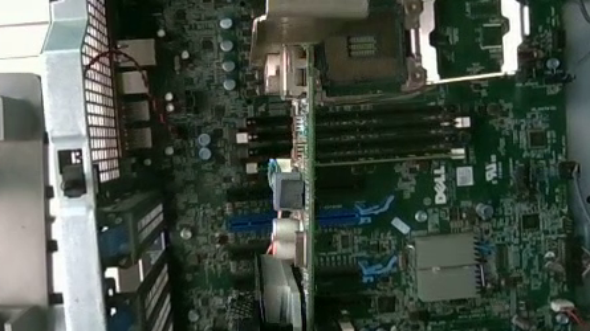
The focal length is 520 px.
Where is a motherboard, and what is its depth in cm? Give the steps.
Pixel: (422, 172)
Opposite edges: (146, 165), (563, 122)
Size in pixels = sqrt((563 - 146)^2 + (165 - 122)^2) = 419 px
Real size: about 29.4 cm
Distance = focal length * real size / size in pixels = 520 * 29.4 / 419 = 36.5 cm
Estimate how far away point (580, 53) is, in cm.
37.0
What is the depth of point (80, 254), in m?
0.214
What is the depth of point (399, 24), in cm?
35.7
